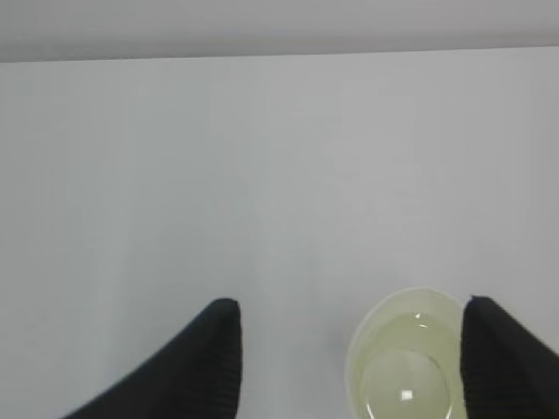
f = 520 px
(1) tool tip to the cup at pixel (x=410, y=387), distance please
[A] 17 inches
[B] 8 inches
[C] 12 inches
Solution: B
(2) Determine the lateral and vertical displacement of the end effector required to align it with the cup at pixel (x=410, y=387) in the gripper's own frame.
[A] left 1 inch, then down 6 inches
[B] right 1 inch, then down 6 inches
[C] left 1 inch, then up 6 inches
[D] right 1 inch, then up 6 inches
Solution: B
